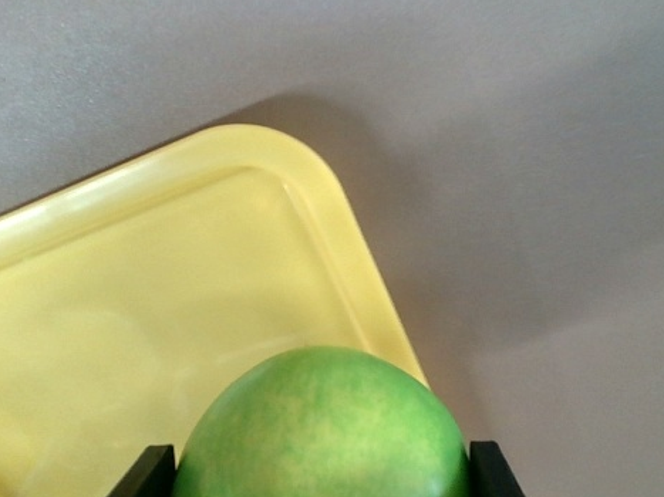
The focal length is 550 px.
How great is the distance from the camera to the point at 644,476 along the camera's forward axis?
288 mm

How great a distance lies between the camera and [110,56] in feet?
0.67

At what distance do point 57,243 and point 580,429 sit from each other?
26.5 cm

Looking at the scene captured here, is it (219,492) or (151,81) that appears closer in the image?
(219,492)

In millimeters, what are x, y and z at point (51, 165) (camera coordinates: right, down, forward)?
(-112, -33, 225)

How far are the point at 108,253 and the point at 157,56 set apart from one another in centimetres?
8.8

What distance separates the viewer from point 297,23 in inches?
7.74

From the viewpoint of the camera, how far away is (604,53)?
0.20m

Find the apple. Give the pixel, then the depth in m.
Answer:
(322,480), 0.121 m

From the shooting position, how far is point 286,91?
208 mm

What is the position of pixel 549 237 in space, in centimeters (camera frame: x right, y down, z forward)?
(9.2, -0.4, 22.8)

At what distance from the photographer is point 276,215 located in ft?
0.75

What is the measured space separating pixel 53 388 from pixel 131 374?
0.139 ft

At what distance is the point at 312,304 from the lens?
9.72 inches

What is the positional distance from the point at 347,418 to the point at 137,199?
0.405 feet

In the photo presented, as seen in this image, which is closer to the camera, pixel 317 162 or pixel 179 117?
pixel 317 162

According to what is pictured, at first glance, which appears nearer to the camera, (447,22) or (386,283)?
(447,22)

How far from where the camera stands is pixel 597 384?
0.857 ft
